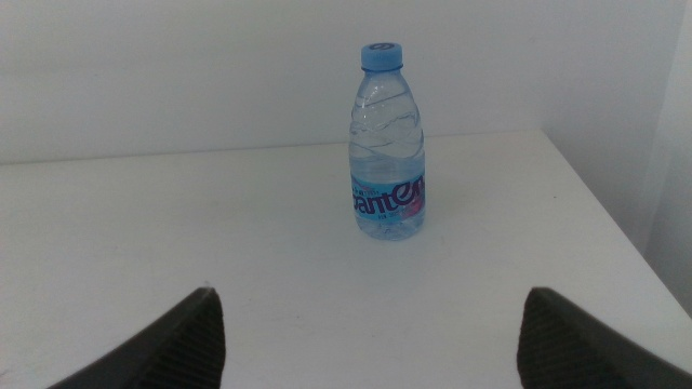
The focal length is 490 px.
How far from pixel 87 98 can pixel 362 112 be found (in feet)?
1.386

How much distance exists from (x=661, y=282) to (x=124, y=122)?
616mm

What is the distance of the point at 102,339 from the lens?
36.1 cm

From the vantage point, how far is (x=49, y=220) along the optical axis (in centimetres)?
52.1

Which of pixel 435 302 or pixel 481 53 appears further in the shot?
pixel 481 53

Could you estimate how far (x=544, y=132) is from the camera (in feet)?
2.092

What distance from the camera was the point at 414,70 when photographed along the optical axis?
1.969 ft

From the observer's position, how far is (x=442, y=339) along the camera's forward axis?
0.337 meters

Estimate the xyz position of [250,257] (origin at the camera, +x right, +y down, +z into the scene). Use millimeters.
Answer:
(-85, 57, 435)

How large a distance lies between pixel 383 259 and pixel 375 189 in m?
0.062

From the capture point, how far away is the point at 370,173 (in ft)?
1.327

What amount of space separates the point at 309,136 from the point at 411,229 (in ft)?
0.859

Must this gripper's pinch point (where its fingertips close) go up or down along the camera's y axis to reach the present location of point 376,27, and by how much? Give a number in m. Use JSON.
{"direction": "up", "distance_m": 0.226}

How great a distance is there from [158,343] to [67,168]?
25.67 inches

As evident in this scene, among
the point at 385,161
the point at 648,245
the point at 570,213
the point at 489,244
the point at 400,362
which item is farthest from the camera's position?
the point at 648,245

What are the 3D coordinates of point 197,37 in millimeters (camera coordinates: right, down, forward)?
(-177, -186, 585)

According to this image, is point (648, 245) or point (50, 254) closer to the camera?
point (50, 254)

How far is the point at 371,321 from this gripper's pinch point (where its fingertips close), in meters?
0.246

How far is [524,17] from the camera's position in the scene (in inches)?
22.18

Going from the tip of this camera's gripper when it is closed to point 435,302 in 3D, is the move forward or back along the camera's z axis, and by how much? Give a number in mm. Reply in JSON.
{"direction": "forward", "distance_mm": 250}

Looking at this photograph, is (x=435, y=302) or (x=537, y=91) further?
(x=537, y=91)

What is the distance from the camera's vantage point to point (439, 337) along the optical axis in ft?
1.112

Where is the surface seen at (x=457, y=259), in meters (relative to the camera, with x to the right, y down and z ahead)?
(0.094, 0.056, 0.411)

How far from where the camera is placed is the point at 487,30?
57.2 centimetres

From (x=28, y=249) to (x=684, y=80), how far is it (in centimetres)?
73.0

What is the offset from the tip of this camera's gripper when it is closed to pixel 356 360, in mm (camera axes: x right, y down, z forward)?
(0, 80, 208)

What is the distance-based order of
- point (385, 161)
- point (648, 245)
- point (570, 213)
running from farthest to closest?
point (648, 245)
point (570, 213)
point (385, 161)
